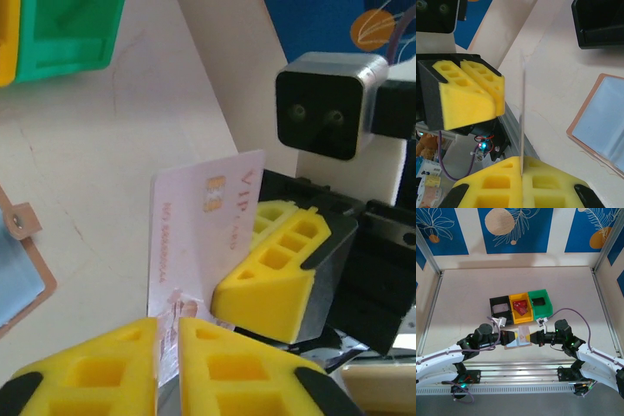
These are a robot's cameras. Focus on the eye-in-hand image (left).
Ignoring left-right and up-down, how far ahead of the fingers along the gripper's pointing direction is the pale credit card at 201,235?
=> 2.9 cm
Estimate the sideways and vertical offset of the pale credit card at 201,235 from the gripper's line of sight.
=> 1.1 cm right / 1.5 cm up
